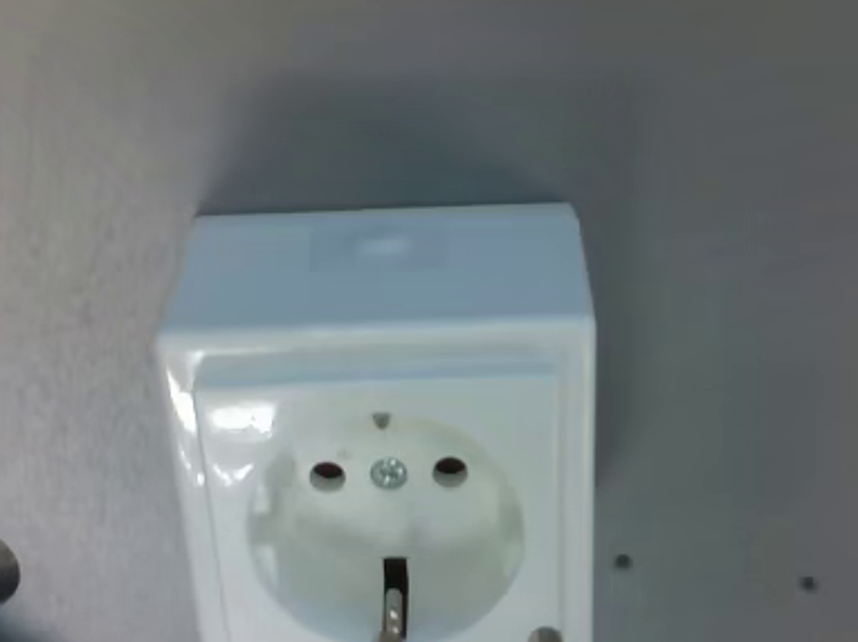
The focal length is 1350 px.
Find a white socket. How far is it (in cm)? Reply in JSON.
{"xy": [378, 373], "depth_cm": 18.7}
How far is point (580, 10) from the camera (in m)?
0.210
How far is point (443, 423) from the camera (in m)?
0.193
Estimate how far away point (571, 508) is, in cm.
19.7
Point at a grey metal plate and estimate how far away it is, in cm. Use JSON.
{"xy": [852, 149], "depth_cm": 22.0}
